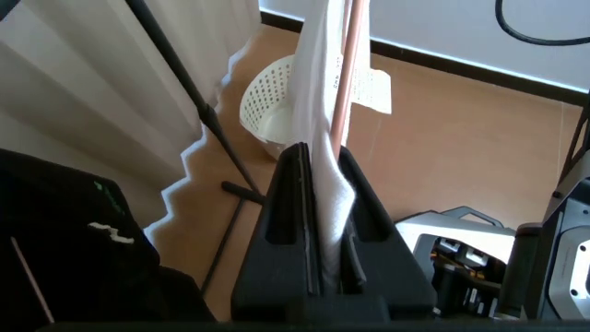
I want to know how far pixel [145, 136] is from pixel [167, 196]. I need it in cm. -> approx. 43.7 cm
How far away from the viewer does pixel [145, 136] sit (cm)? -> approx. 107.3 cm
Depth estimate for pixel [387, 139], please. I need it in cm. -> approx. 146.3 cm
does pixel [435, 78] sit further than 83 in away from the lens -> no
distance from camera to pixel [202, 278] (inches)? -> approx. 50.4 in
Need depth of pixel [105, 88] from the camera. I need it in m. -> approx. 0.821 m
